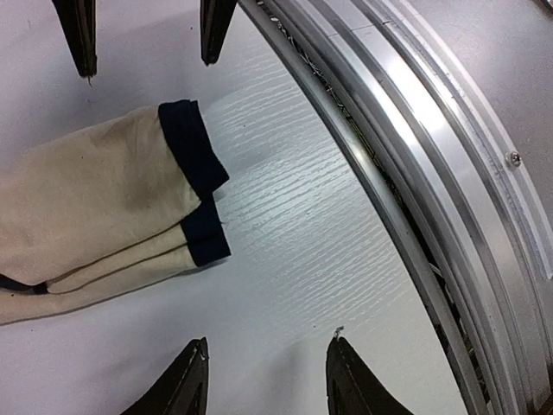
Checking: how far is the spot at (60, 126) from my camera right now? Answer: 137 millimetres or so.
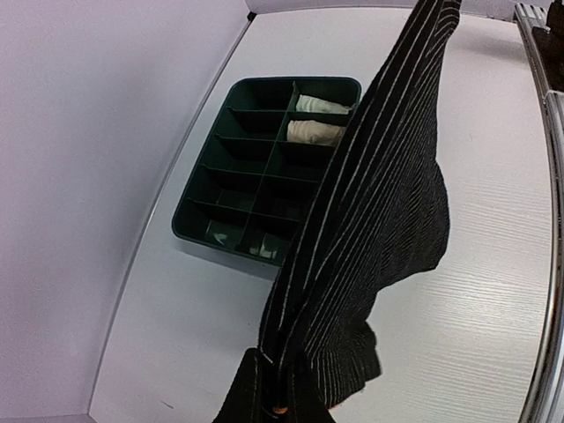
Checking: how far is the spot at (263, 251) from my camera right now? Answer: 459 millimetres or so.
